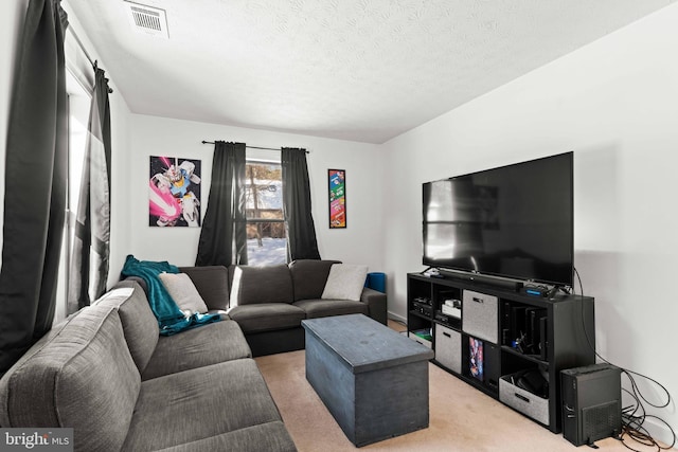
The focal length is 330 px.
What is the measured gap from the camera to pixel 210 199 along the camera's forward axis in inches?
154

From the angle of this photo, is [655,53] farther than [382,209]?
No

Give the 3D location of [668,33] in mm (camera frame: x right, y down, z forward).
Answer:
(1925, -1125, 1940)

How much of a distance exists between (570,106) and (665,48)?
0.57 meters

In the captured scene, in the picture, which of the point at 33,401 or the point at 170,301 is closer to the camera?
the point at 33,401

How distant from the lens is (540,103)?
105 inches

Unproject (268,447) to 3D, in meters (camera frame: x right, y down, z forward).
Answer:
(-0.26, 0.81, 1.22)

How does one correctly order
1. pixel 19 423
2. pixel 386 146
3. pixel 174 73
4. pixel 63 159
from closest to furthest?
1. pixel 19 423
2. pixel 63 159
3. pixel 174 73
4. pixel 386 146

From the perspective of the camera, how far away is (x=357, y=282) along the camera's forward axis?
3.88 metres

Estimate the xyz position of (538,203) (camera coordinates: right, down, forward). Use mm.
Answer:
(1405, -156, 2340)

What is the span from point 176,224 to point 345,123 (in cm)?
230

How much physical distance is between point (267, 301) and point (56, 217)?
2420 mm

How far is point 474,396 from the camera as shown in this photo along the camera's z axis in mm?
2486

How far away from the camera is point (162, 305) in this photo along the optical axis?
2.82 meters

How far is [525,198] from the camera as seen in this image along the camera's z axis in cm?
243

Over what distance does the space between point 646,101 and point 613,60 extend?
37 centimetres

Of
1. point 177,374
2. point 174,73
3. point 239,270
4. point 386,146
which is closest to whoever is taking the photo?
point 177,374

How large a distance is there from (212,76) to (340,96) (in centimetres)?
115

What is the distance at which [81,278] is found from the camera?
2012 millimetres

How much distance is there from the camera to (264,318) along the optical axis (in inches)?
127

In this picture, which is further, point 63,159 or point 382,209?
point 382,209

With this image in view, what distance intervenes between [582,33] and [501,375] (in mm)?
2408

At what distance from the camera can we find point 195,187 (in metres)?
3.91
